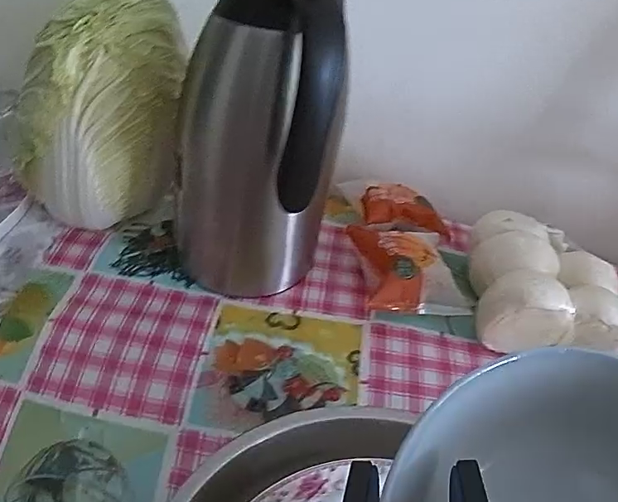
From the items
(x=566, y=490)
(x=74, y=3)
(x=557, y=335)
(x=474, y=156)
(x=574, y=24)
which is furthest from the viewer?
(x=474, y=156)

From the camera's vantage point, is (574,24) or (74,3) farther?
(574,24)

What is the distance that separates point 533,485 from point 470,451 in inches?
0.99

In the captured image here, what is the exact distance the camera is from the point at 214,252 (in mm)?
393

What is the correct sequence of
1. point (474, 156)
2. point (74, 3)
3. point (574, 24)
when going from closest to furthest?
point (74, 3)
point (574, 24)
point (474, 156)

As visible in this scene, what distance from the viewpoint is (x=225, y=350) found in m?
0.368

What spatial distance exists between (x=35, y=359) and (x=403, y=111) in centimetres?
41.4

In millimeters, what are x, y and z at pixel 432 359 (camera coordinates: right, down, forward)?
(97, 85, 387)

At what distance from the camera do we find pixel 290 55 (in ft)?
1.014

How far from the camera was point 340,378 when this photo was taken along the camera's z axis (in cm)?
36.2

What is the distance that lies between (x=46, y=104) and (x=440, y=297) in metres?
0.353

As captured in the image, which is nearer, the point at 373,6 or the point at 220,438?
the point at 220,438

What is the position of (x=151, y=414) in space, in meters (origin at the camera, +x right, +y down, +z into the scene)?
(-0.109, 0.103, 0.317)

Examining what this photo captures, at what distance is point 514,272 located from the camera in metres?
0.386

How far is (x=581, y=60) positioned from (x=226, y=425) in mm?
477

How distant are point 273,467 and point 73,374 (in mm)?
177

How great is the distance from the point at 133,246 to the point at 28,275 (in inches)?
3.98

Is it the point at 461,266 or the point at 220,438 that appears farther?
the point at 461,266

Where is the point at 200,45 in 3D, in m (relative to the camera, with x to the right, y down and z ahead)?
(-0.078, -0.142, 0.325)

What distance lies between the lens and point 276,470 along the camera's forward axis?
9.54 inches

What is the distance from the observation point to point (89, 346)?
350 millimetres

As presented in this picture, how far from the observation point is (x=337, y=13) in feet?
0.862

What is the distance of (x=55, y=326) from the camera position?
1.174 ft
